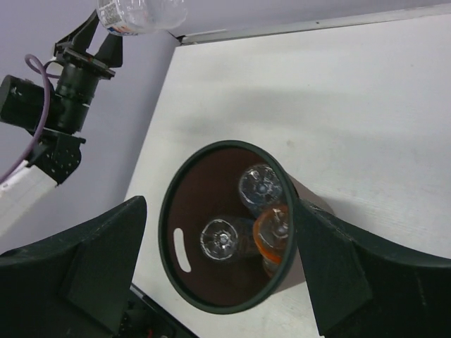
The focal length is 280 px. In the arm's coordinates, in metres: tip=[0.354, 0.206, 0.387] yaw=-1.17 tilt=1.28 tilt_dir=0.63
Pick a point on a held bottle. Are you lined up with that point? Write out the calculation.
Held bottle: at (141, 14)
Spot straight below the gripper: (362, 243)
Offset right in the picture ~ -0.159 m
Offset up in the picture ~ 0.275 m
Picture right, in the arm's axes = (cos(yaw), sin(yaw)) = (cos(-1.17), sin(-1.17)) = (0.390, -0.921)
Picture up, in the arm's axes = (-sin(yaw), cos(yaw)) = (0.921, 0.390)
Move = offset right * picture right + offset up * picture up = -0.159 * (0.390, -0.921) + 0.275 * (0.921, 0.390) = (0.191, 0.254) m
Goal = tip + move = (0.354, 0.206) + (0.191, 0.254) = (0.545, 0.460) m
Length of the move = sqrt(0.191**2 + 0.254**2) = 0.318 m
Lined up (within 0.02 m)? 0.318 >= 0.02, so no
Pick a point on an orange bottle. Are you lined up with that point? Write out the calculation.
Orange bottle: at (275, 232)
Spot straight below the gripper: (362, 243)
Offset right in the picture ~ -0.054 m
Offset up in the picture ~ 0.003 m
Picture right, in the arm's axes = (cos(yaw), sin(yaw)) = (cos(-1.17), sin(-1.17)) = (0.390, -0.921)
Picture up, in the arm's axes = (-sin(yaw), cos(yaw)) = (0.921, 0.390)
Move = offset right * picture right + offset up * picture up = -0.054 * (0.390, -0.921) + 0.003 * (0.921, 0.390) = (-0.018, 0.051) m
Goal = tip + move = (0.354, 0.206) + (-0.018, 0.051) = (0.336, 0.257) m
Length of the move = sqrt((-0.018)**2 + 0.051**2) = 0.054 m
Lined up (within 0.02 m)? 0.054 >= 0.02, so no
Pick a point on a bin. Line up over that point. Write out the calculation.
Bin: at (184, 211)
Spot straight below the gripper: (362, 243)
Offset right in the picture ~ -0.188 m
Offset up in the picture ~ 0.040 m
Picture right, in the arm's axes = (cos(yaw), sin(yaw)) = (cos(-1.17), sin(-1.17)) = (0.390, -0.921)
Picture up, in the arm's axes = (-sin(yaw), cos(yaw)) = (0.921, 0.390)
Move = offset right * picture right + offset up * picture up = -0.188 * (0.390, -0.921) + 0.040 * (0.921, 0.390) = (-0.036, 0.189) m
Goal = tip + move = (0.354, 0.206) + (-0.036, 0.189) = (0.318, 0.395) m
Length of the move = sqrt((-0.036)**2 + 0.189**2) = 0.192 m
Lined up before moving (within 0.02 m)? 0.192 >= 0.02, so no
